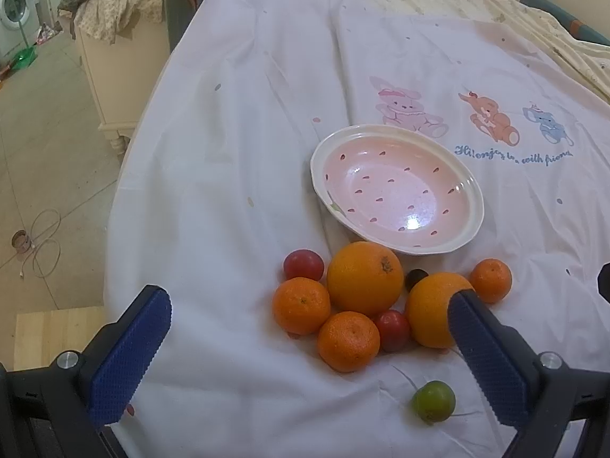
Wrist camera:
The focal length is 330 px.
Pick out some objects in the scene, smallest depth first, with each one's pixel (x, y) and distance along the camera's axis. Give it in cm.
- green lime: [434, 402]; 18.4 cm
- large orange: [347, 341]; 21.0 cm
- large orange: [301, 306]; 22.5 cm
- dark round fruit: [394, 327]; 22.9 cm
- large orange: [426, 306]; 23.0 cm
- large orange: [366, 278]; 23.9 cm
- dark round fruit: [307, 264]; 26.0 cm
- large orange: [491, 279]; 26.7 cm
- pink plate: [398, 189]; 37.3 cm
- white cabinet: [123, 75]; 79.0 cm

